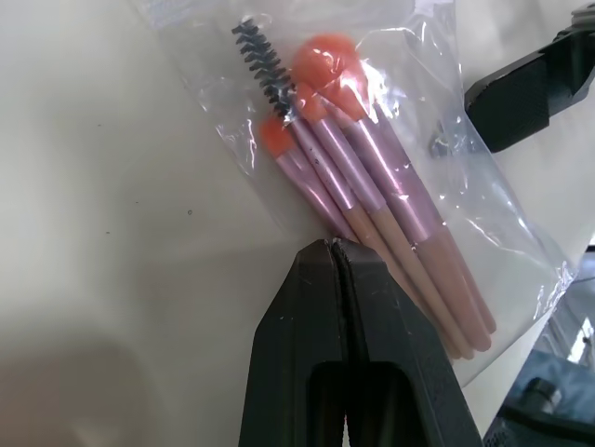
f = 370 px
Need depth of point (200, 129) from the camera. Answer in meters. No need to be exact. Depth: 0.09 meters.
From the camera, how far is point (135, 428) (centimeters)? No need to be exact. 8 centimeters or so.
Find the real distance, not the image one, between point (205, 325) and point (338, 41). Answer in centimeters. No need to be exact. Close to 8 centimeters.
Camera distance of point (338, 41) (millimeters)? Point (338, 41) sits about 98 millimeters away.
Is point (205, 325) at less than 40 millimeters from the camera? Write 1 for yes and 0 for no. 0
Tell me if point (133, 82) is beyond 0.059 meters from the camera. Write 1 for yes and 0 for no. 1
